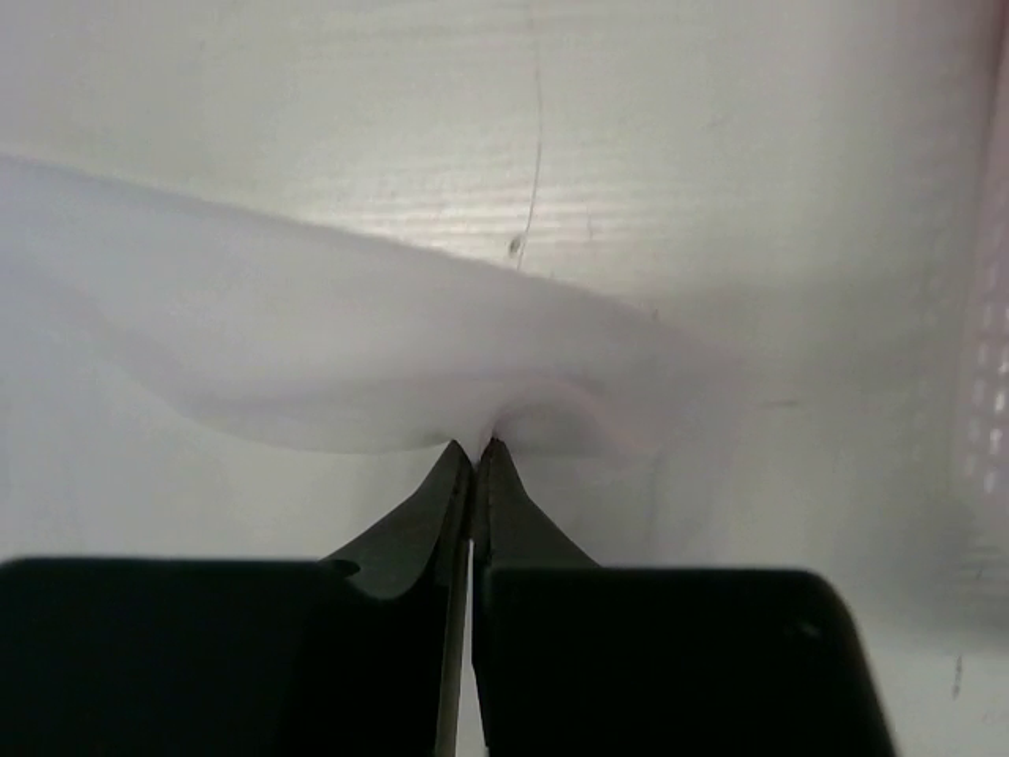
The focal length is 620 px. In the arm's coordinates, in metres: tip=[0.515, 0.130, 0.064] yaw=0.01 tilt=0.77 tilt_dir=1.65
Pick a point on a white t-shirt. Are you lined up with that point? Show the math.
White t-shirt: pixel (361, 371)
Spot straight below the gripper: (496, 421)
Gap right in the picture ≈ -0.044 m
Gap up in the picture ≈ 0.015 m
Picture right, in the arm's axes = (cos(yaw), sin(yaw)) = (cos(0.01), sin(0.01)) = (1.000, 0.010)
Picture up, in the arm's axes = (-sin(yaw), cos(yaw)) = (-0.010, 1.000)
Move = gap right * picture right + gap up * picture up = -0.044 * (1.000, 0.010) + 0.015 * (-0.010, 1.000) = (-0.044, 0.015) m
Goal = tip + move = (0.515, 0.130) + (-0.044, 0.015) = (0.471, 0.145) m
Distance to move = sqrt((-0.044)^2 + 0.015^2) = 0.046 m
Lined up (within 0.02 m)? 0.046 >= 0.02, so no
